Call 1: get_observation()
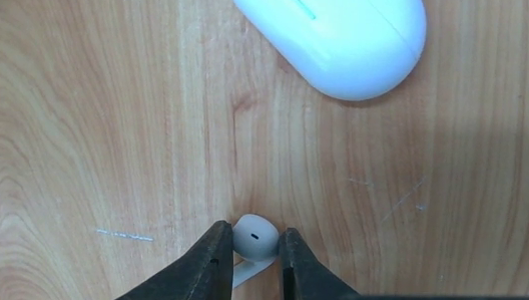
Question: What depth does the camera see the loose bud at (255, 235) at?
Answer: 145 millimetres

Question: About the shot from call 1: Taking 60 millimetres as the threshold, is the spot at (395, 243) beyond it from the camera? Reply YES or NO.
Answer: YES

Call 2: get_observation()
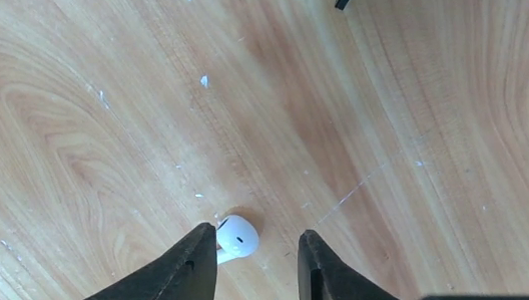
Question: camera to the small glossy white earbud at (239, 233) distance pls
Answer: 182 millimetres

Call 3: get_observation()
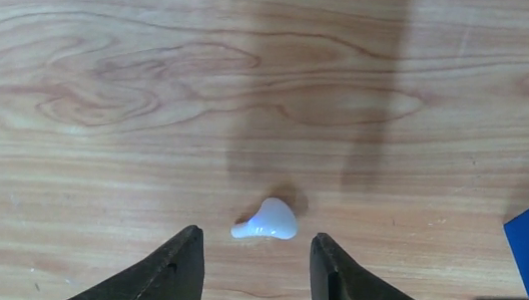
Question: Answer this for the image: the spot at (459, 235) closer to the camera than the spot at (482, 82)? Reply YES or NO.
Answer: NO

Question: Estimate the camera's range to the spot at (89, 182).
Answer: 177 millimetres

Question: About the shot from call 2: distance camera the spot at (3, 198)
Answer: 184 millimetres

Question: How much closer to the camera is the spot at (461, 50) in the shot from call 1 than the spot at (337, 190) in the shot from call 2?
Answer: 38 millimetres

